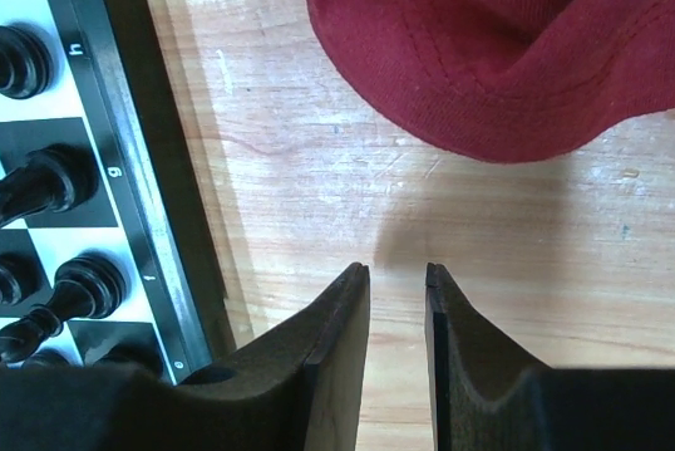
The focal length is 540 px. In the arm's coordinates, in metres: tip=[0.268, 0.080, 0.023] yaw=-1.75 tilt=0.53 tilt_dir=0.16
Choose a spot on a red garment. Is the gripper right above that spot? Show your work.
Red garment: pixel (521, 25)
Where the gripper would land: (403, 263)
Gap right in the picture ≈ 0.029 m
Gap up in the picture ≈ 0.067 m
Picture right, in the arm's axes = (cos(yaw), sin(yaw)) = (cos(-1.75), sin(-1.75)) = (-0.178, -0.984)
Picture up, in the arm's axes = (-sin(yaw), cos(yaw)) = (0.984, -0.178)
Move = gap right × picture right + gap up × picture up = 0.029 × (-0.178, -0.984) + 0.067 × (0.984, -0.178) = (0.061, -0.040) m
Goal = tip + move = (0.268, 0.080) + (0.061, -0.040) = (0.329, 0.040) m
Distance to move = √(0.061² + (-0.040)²) = 0.073 m
Lined up (within 0.02 m)? 0.073 ≥ 0.02, so no
